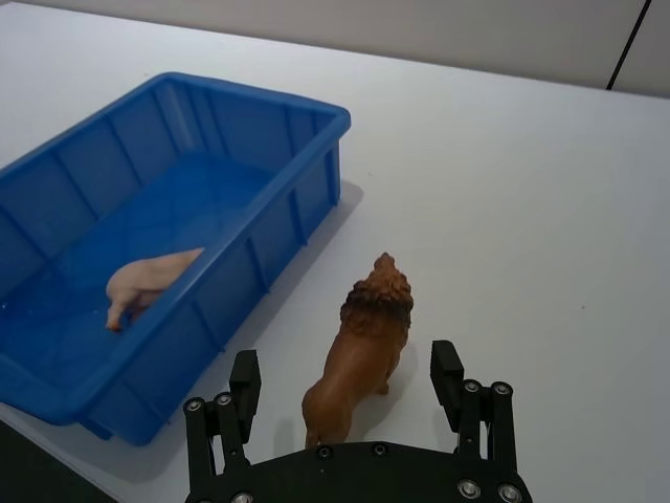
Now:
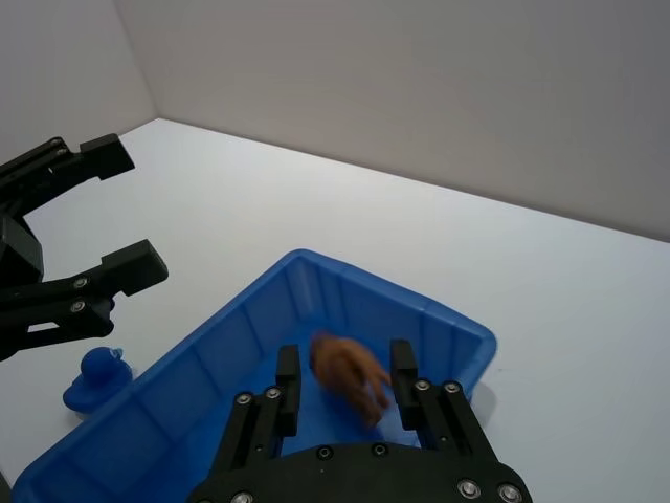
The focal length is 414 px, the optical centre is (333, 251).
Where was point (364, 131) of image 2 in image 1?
out of view
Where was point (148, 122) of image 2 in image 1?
out of view
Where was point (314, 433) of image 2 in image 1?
[194, 235]
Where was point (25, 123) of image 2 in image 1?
out of view
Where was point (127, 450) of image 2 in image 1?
out of view
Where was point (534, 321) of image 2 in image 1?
[400, 137]
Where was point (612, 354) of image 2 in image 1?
[463, 153]
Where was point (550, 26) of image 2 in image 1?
out of view
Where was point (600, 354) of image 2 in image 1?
[453, 154]
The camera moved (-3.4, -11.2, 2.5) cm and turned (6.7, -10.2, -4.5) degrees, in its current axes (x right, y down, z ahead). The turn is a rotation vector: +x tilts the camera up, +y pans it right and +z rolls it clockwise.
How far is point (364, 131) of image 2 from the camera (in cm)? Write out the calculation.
Match in image 1: out of view, so can't triangulate
Depth by eye ≈ 54.7 cm
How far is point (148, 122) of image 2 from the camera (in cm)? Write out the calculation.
Match in image 1: out of view, so can't triangulate
Depth by eye ≈ 81.9 cm
